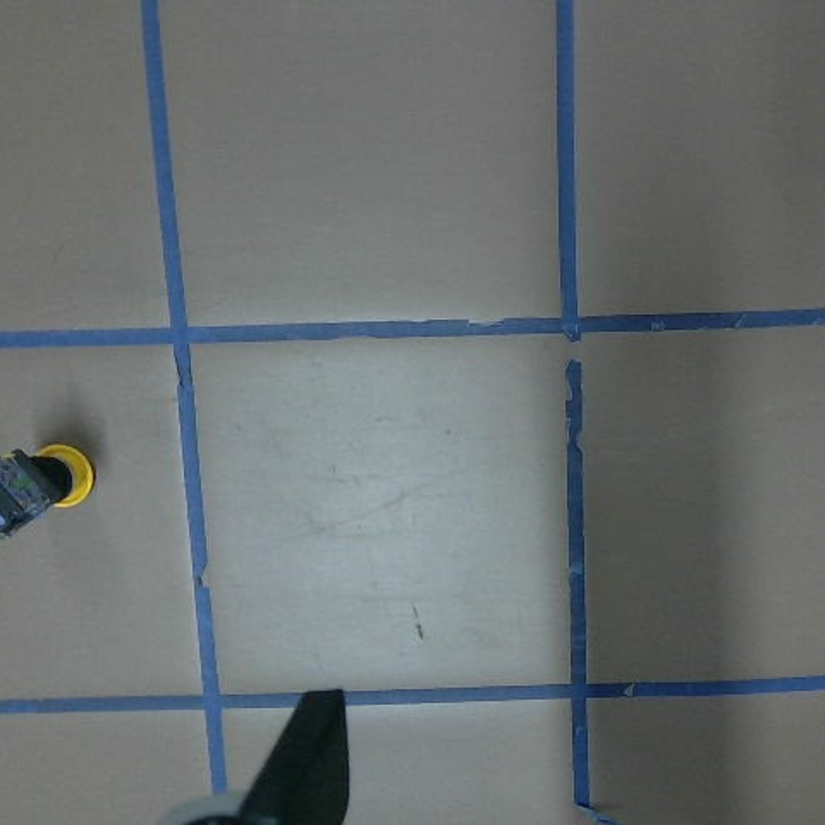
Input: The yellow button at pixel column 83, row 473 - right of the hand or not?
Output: No
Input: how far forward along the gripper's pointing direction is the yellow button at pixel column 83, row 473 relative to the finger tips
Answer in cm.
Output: Approximately 33.4 cm
